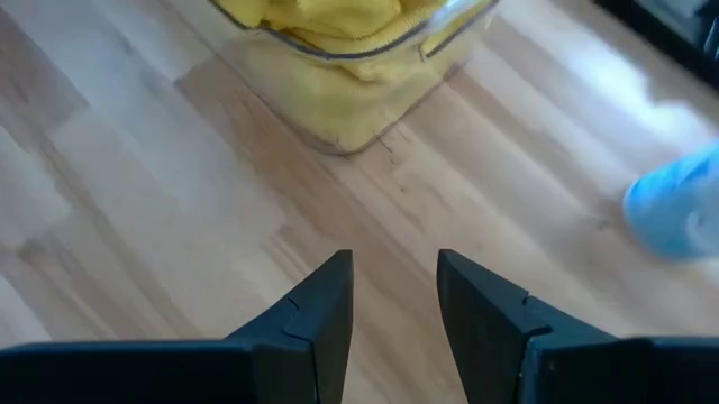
Question: Sideways distance, fingertips to the yellow towel at column 340, row 88? Use a full sentence.
Answer: The lateral move that lines the hand up with the yellow towel at column 340, row 88 is 0.024m left.

Question: What up/down adjustment of the end effector, in its own frame, centers it on the yellow towel at column 340, row 88? Use a full sentence.
Answer: To bring the jaws onto the yellow towel at column 340, row 88 vertically in the wrist view, the gripper should travel 0.045m up.

Question: Looking down the gripper's axis, how far ahead of the tips is the yellow towel at column 340, row 88? Use a full sentence.
Answer: Ignoring sideways offset, the yellow towel at column 340, row 88 is ahead of the fingertips along the gripper's pointing direction by 0.105m.

